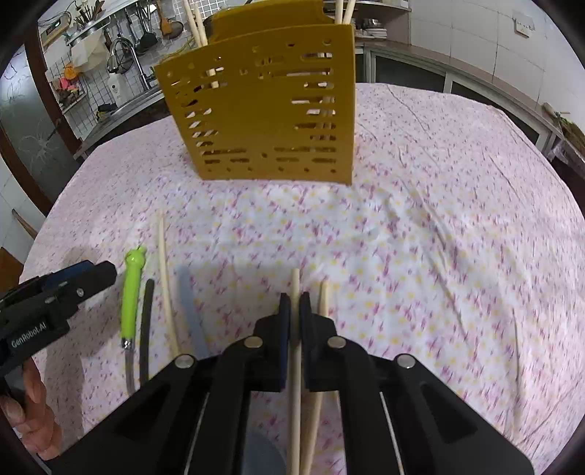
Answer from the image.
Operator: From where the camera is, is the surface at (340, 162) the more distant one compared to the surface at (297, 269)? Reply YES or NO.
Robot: YES
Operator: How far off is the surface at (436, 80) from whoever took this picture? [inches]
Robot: about 27.0 inches
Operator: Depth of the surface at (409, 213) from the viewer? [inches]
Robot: about 6.2 inches
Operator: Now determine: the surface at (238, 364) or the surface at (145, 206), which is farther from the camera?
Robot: the surface at (145, 206)
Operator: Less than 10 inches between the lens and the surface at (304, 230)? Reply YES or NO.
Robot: YES
